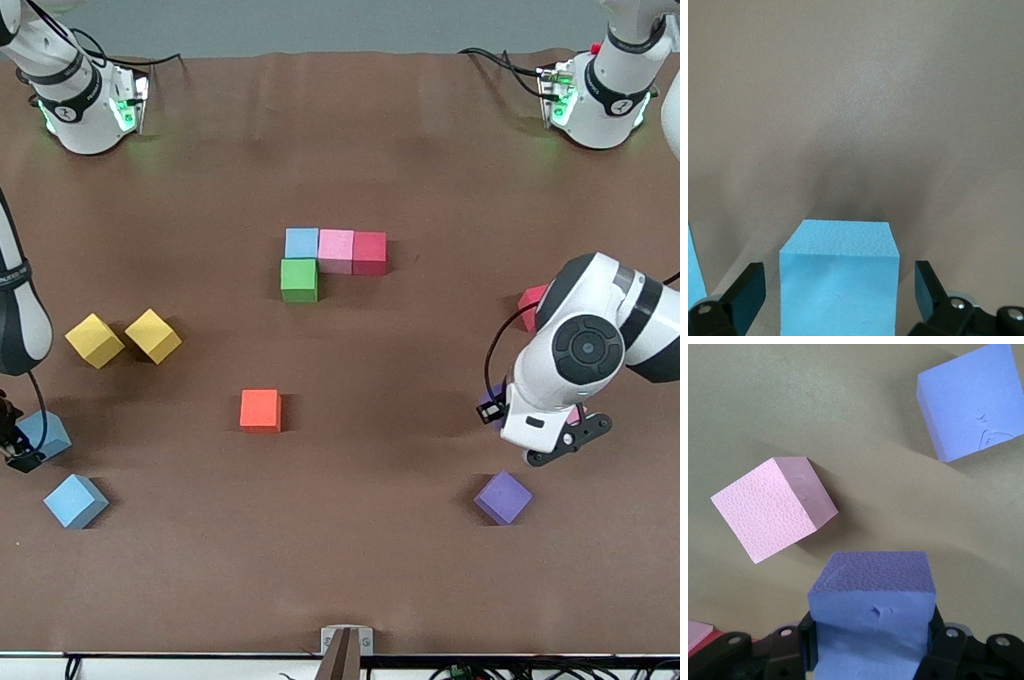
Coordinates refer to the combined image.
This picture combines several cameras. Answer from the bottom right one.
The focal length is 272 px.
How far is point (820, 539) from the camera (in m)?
0.267
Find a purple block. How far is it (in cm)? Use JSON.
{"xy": [871, 614], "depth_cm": 12.4}
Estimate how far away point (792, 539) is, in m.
0.203
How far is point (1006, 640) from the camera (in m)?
0.106
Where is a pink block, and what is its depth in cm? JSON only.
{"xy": [771, 508], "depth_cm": 19.8}
